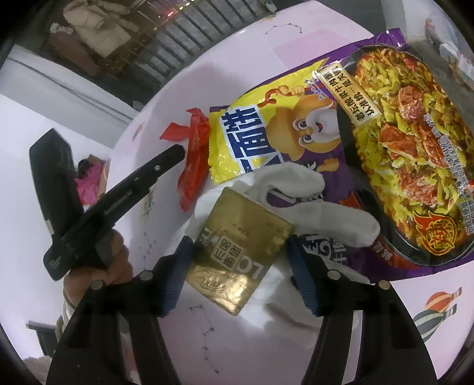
To pick up the gold packet at (240, 238), how wide is it across? A rough figure will do.

5cm.

I want to know how far the gold packet at (240, 238) is from the camera. A rough figure will do.

11cm.

